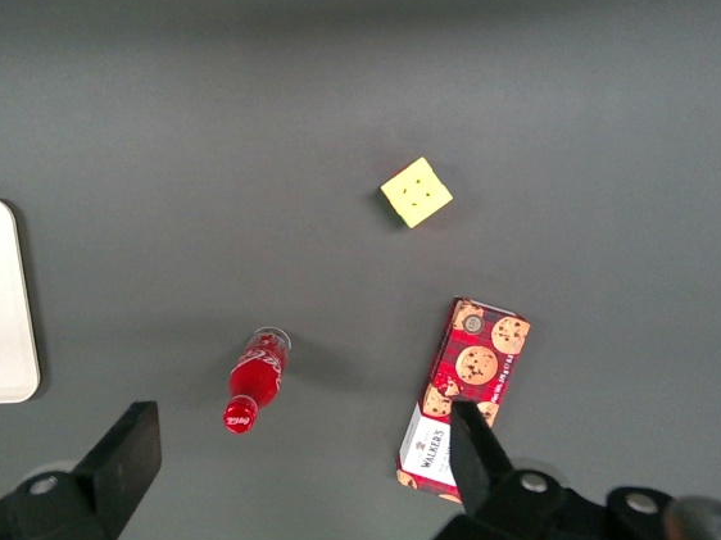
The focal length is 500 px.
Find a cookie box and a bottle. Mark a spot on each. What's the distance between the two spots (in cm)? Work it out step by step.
Cookie box: pixel (483, 341), depth: about 57.3 cm
Bottle: pixel (254, 384), depth: about 48.6 cm
Difference across the image: about 25.3 cm
Depth difference = 57.3 - 48.6 = 8.7 cm
Distance = sqrt(difference across the image^2 + depth difference^2) = sqrt(25.3^2 + 8.7^2) = 26.8 cm
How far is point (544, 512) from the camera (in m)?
0.087
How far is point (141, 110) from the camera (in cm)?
59.4
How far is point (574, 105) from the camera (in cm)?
57.3
